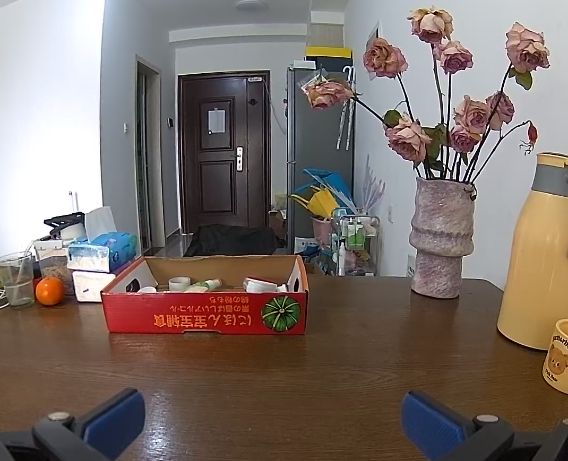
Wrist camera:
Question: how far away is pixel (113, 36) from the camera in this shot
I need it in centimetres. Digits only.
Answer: 284.6

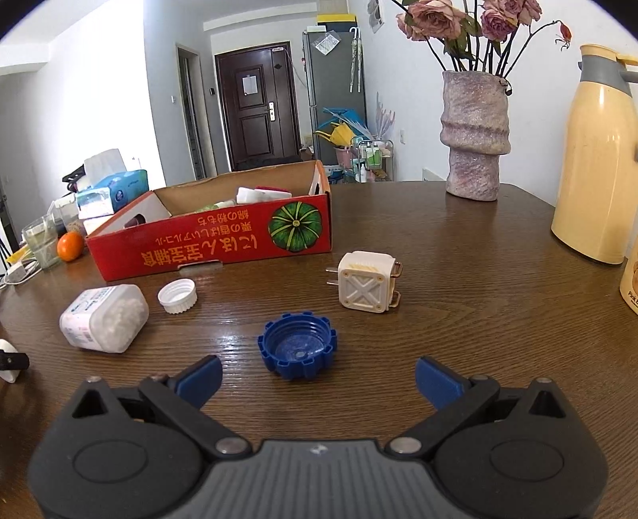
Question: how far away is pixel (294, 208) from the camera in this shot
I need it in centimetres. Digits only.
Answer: 30.6

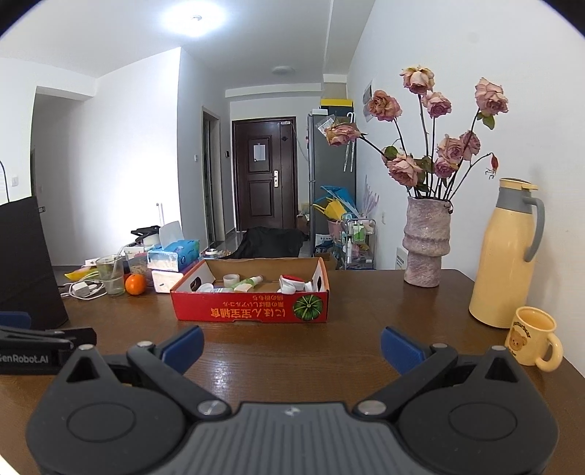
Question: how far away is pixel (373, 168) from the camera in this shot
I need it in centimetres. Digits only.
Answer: 223.3

